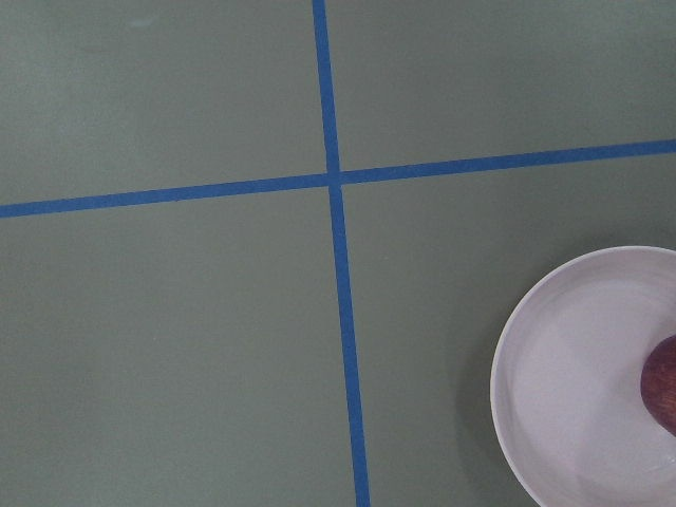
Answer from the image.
(1) From this vantage point, how far off is the plate at (570,380)? Report lengths in cm. Round it. Spell it out.
Solution: thirty-five centimetres
(2) distance from camera to point (353,179)? Report lengths in cm. Round it. Spell it out.
Solution: thirty-eight centimetres
(3) Depth estimate for point (480,402), please. Report lengths in cm. Round it. Spell it out.
Solution: thirty-six centimetres
(4) For this image, determine the depth of point (538,49). Report lengths in cm. Round it. Spell it out.
Solution: thirty-eight centimetres
(5) Need depth of point (370,130) from the camera. Report lengths in cm. Round it. Spell it out.
Solution: thirty-eight centimetres
